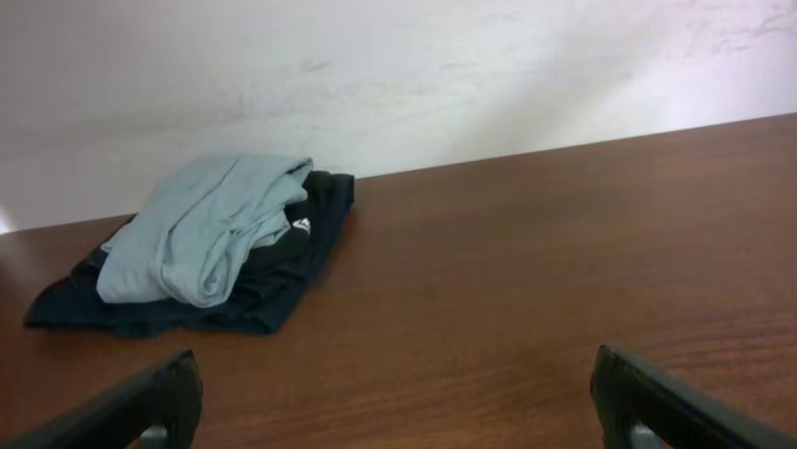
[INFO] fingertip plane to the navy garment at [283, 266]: 25.5cm
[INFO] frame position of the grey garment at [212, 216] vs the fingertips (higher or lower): Higher
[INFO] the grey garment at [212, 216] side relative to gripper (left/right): Left
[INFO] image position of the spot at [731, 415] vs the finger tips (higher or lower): Lower
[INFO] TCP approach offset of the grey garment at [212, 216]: 28.2cm
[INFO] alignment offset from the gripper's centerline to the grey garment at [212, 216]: Left by 18.0cm and down by 9.2cm
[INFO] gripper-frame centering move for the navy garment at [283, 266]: Left by 10.9cm and down by 13.1cm
